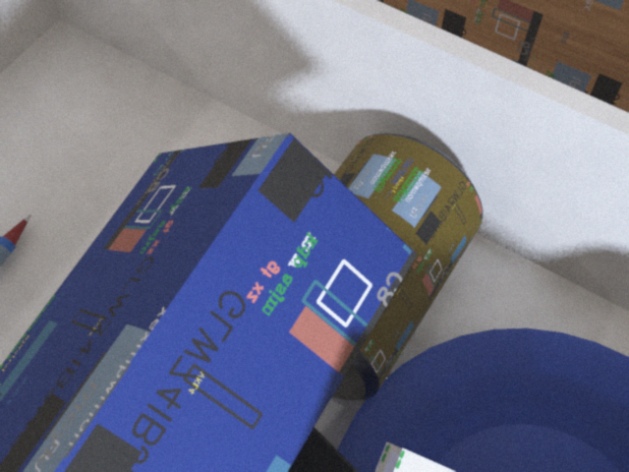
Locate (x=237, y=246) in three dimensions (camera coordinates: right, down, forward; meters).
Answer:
(-0.023, 0.003, 0.258)

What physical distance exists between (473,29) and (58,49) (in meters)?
0.411

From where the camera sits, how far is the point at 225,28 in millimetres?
445

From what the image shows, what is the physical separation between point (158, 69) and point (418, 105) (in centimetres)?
18.4

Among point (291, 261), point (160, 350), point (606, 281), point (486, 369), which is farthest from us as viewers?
point (606, 281)

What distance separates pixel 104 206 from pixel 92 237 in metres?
0.020

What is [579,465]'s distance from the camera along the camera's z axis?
389 mm

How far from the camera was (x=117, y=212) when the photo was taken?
1.133ft

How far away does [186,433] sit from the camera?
0.251 meters

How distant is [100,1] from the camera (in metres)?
0.493

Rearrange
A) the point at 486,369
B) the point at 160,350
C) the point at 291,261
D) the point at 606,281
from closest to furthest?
the point at 160,350 → the point at 291,261 → the point at 486,369 → the point at 606,281

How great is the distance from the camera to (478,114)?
1.270 ft

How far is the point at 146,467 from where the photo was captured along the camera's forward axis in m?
0.244

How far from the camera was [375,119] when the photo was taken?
43.2 cm

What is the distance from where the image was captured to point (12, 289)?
1.432 ft

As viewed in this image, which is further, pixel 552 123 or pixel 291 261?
pixel 552 123

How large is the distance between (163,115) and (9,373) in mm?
222

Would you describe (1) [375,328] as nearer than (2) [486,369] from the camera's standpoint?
Yes

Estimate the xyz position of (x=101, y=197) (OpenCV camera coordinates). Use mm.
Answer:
(-117, -21, 467)

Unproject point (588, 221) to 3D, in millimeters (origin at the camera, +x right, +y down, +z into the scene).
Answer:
(129, -7, 400)

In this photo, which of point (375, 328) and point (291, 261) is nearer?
point (291, 261)

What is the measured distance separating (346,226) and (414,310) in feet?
0.350

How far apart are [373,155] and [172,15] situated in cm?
15.0
